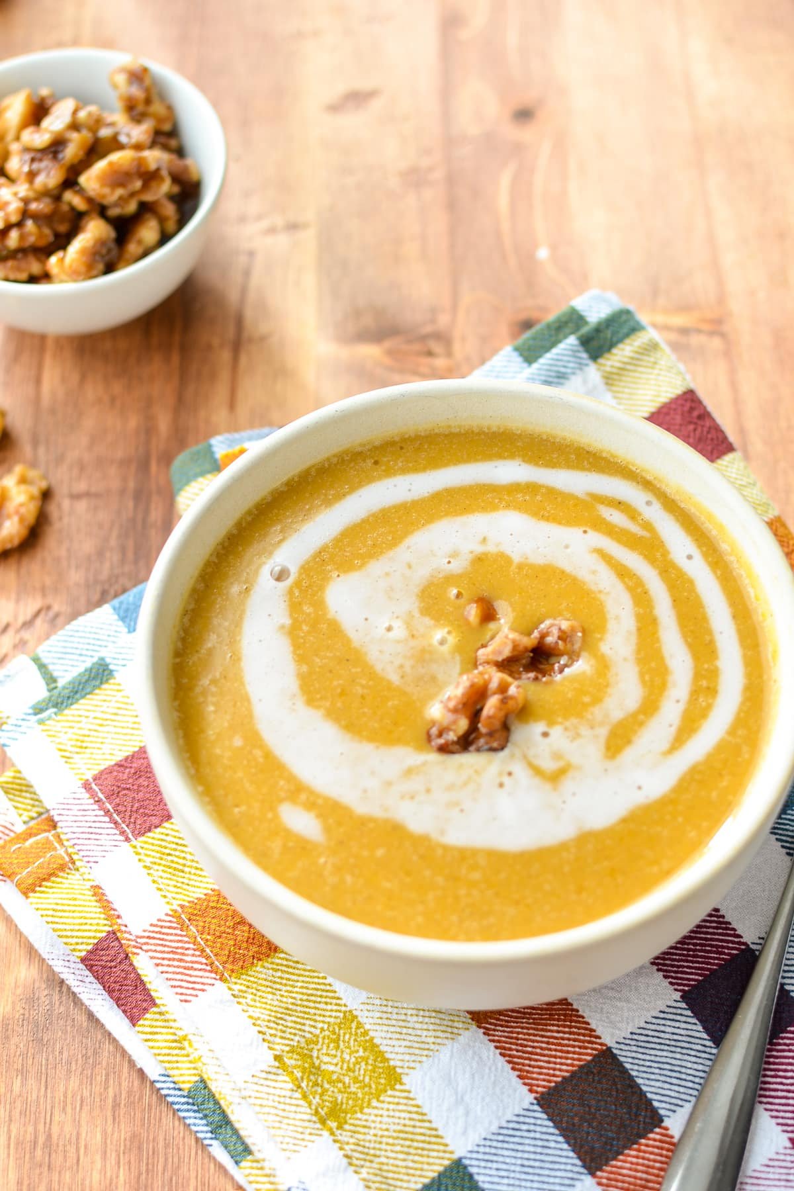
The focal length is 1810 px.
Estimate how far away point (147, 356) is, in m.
0.552
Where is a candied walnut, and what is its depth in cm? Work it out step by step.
Position in the image: (534, 650)
Edge pixels: (476, 660), (581, 642)
Span in pixels = sqrt((581 - 476)^2 + (660 - 642)^2) = 107 px
Real span ≈ 2.4 cm
Depth = focal length * real span / span in pixels = 1810 * 2.4 / 107 = 40.6 cm
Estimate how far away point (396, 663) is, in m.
0.404
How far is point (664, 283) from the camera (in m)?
0.569
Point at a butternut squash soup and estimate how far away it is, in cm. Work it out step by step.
Position in the image: (473, 684)
Edge pixels: (173, 684), (768, 679)
Span in pixels = sqrt((768 - 173)^2 + (684 - 679)^2) = 595 px
Real span ≈ 13.2 cm
Depth = focal length * real span / span in pixels = 1810 * 13.2 / 595 = 40.2 cm
